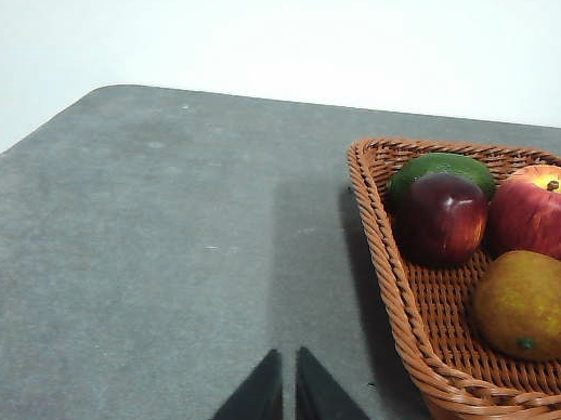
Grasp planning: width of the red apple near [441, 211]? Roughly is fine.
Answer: 6 cm
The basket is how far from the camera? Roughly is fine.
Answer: 20 cm
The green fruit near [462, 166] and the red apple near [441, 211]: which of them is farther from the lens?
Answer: The green fruit
